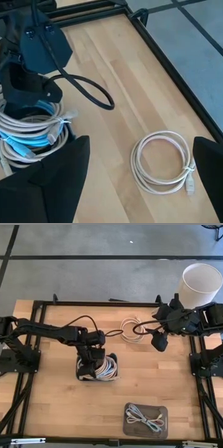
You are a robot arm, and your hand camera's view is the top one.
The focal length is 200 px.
camera proximity the loose beige coil at x=164, y=161 vs the spot at pixel x=189, y=22: the loose beige coil at x=164, y=161
the spot at pixel x=8, y=53 compared to the spot at pixel x=152, y=23, nearer: the spot at pixel x=8, y=53
the spot at pixel x=197, y=68 range from camera: 173 centimeters
3D distance between the loose beige coil at x=164, y=161 and the spot at pixel x=197, y=68: 148 centimeters
3D dist the spot at pixel x=189, y=22 to the spot at pixel x=8, y=53: 214 centimeters
the spot at pixel x=96, y=124 camera range: 52 centimeters
true distance the spot at pixel x=0, y=50 to the spot at pixel x=152, y=23: 192 centimeters
depth order the spot at pixel x=0, y=50 vs the spot at pixel x=122, y=77 - farther: the spot at pixel x=122, y=77
